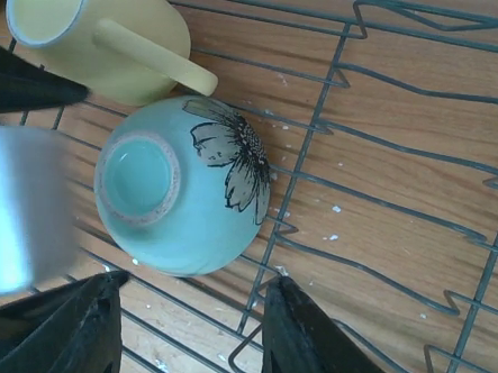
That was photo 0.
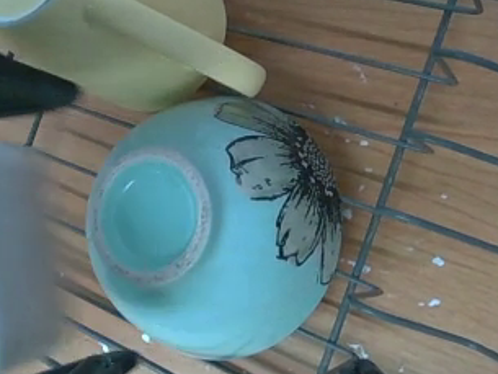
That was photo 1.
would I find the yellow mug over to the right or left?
left
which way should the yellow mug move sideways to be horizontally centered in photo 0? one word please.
right
